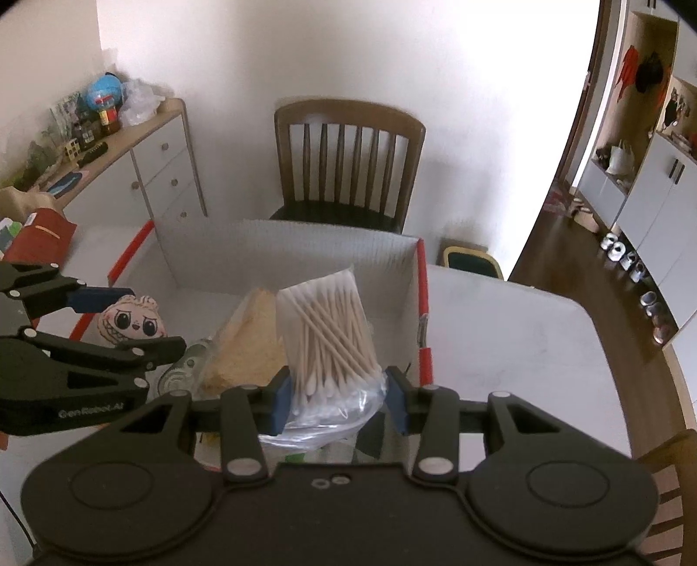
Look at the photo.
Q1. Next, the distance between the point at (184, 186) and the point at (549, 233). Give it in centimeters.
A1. 211.5

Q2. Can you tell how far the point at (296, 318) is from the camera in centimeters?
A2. 14.7

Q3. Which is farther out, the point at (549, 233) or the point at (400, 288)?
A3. point at (549, 233)

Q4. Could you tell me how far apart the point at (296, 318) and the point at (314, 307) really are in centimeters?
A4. 1.0

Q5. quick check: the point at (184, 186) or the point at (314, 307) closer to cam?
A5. point at (314, 307)

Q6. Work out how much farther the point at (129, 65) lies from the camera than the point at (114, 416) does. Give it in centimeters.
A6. 64.5

